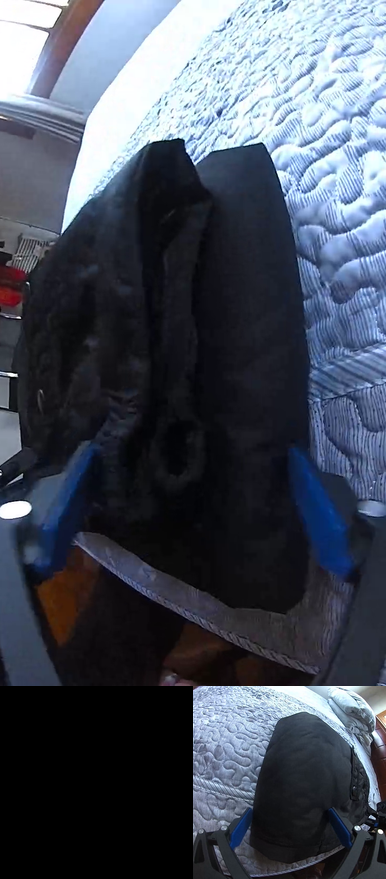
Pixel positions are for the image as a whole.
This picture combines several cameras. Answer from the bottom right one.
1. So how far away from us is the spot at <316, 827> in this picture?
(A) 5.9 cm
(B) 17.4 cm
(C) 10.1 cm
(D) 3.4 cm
C
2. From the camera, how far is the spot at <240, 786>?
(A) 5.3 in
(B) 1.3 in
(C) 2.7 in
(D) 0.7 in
A
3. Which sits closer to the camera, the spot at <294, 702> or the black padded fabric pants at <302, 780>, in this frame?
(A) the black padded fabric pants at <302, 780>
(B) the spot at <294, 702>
A
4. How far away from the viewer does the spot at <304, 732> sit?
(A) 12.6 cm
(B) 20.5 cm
A
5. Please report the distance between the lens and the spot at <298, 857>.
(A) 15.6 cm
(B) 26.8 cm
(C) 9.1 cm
C
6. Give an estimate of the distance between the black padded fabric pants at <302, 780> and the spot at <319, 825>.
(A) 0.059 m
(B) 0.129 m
A
